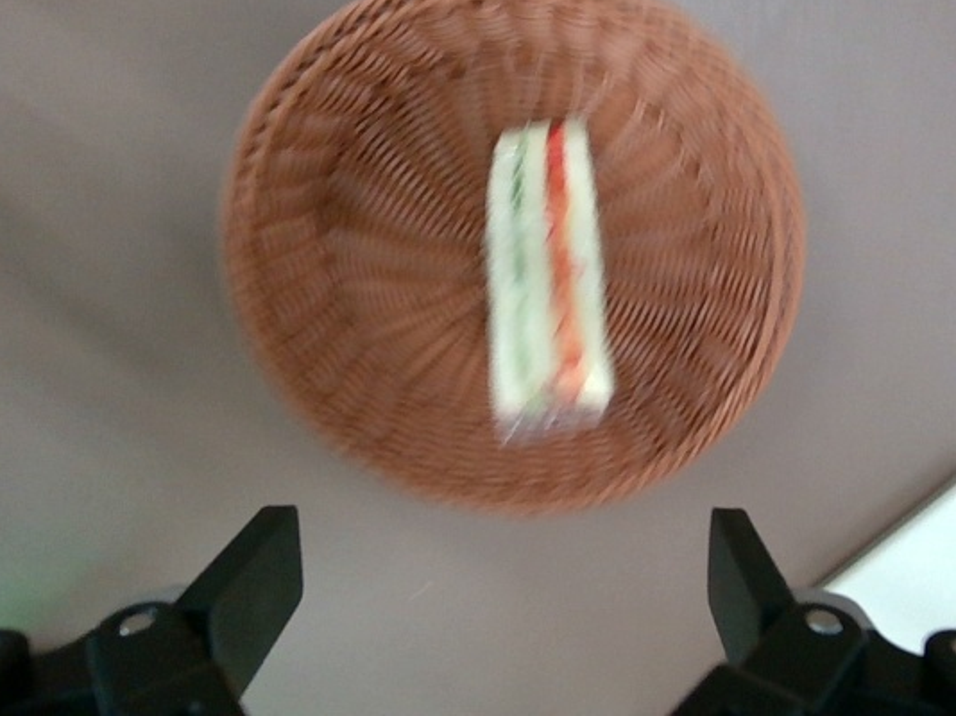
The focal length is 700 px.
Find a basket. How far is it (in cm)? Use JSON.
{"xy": [342, 215], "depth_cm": 38.8}
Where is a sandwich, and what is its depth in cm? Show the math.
Location: (548, 289)
Edge pixels: (487, 286), (603, 275)
Span in the image = sqrt((603 - 487)^2 + (286 - 275)^2) = 117 px
True span ≈ 5.4 cm
Distance from the camera = focal length * true span / span in the image = 700 * 5.4 / 117 = 32.3 cm
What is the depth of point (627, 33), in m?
0.318
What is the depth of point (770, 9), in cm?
35.0
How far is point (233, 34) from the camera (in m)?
0.364
